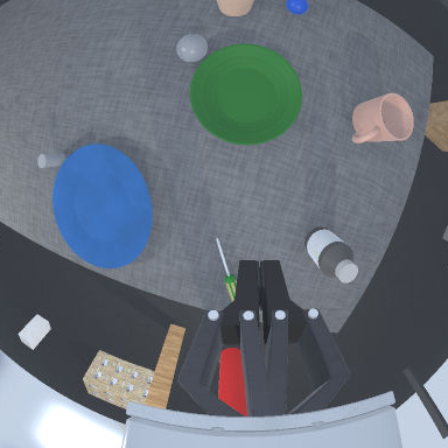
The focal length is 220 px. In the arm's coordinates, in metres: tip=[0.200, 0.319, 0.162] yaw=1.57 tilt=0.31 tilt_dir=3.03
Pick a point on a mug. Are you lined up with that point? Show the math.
Mug: pixel (392, 118)
Where the gripper would land: (243, 199)
Error right in the image ~ 0.260 m
Error up in the image ~ 0.158 m
Image right, in the arm's axes = (cos(yaw), sin(yaw)) = (cos(1.57), sin(1.57)) = (0.001, 1.000)
Image up, in the arm's axes = (-sin(yaw), cos(yaw)) = (-1.000, 0.001)
Move = error right * image right + error up * image up = 0.260 * (0.001, 1.000) + 0.158 * (-1.000, 0.001) = (-0.158, 0.260) m
Goal = tip + move = (0.200, 0.319) + (-0.158, 0.260) = (0.042, 0.579) m
Length of the move = sqrt((-0.158)**2 + 0.260**2) = 0.304 m
Lined up (within 0.02 m)? 0.304 >= 0.02, so no
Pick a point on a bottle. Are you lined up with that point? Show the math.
Bottle: pixel (331, 254)
Where the gripper would land: (243, 199)
Error right in the image ~ 0.122 m
Error up in the image ~ -0.060 m
Image right, in the arm's axes = (cos(yaw), sin(yaw)) = (cos(1.57), sin(1.57)) = (0.001, 1.000)
Image up, in the arm's axes = (-sin(yaw), cos(yaw)) = (-1.000, 0.001)
Move = error right * image right + error up * image up = 0.122 * (0.001, 1.000) + (-0.060) * (-1.000, 0.001) = (0.060, 0.122) m
Goal = tip + move = (0.200, 0.319) + (0.060, 0.122) = (0.260, 0.441) m
Length of the move = sqrt(0.060**2 + 0.122**2) = 0.136 m
Lined up (within 0.02 m)? 0.136 >= 0.02, so no
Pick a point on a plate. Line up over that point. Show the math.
Plate: pixel (245, 95)
Where the gripper would land: (243, 199)
Error right in the image ~ 0.004 m
Error up in the image ~ 0.169 m
Image right, in the arm's axes = (cos(yaw), sin(yaw)) = (cos(1.57), sin(1.57)) = (0.001, 1.000)
Image up, in the arm's axes = (-sin(yaw), cos(yaw)) = (-1.000, 0.001)
Move = error right * image right + error up * image up = 0.004 * (0.001, 1.000) + 0.169 * (-1.000, 0.001) = (-0.169, 0.004) m
Goal = tip + move = (0.200, 0.319) + (-0.169, 0.004) = (0.031, 0.323) m
Length of the move = sqrt((-0.169)**2 + 0.004**2) = 0.169 m
Lined up before the move (within 0.02 m)? 0.169 >= 0.02, so no
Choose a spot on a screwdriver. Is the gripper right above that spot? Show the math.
Screwdriver: pixel (228, 275)
Where the gripper would land: (243, 199)
Error right in the image ~ -0.026 m
Error up in the image ~ -0.134 m
Image right, in the arm's axes = (cos(yaw), sin(yaw)) = (cos(1.57), sin(1.57)) = (0.001, 1.000)
Image up, in the arm's axes = (-sin(yaw), cos(yaw)) = (-1.000, 0.001)
Move = error right * image right + error up * image up = -0.026 * (0.001, 1.000) + (-0.134) * (-1.000, 0.001) = (0.134, -0.026) m
Goal = tip + move = (0.200, 0.319) + (0.134, -0.026) = (0.334, 0.293) m
Length of the move = sqrt(0.134**2 + (-0.026)**2) = 0.136 m
Lined up (within 0.02 m)? 0.136 >= 0.02, so no
